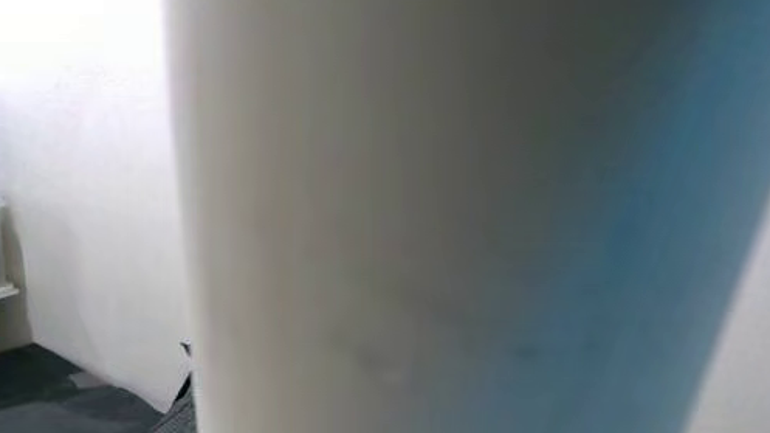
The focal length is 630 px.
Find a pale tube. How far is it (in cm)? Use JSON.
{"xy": [482, 143], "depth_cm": 4.0}
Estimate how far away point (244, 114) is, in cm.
4.5
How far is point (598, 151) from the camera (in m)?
0.040
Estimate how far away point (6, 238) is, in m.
0.962
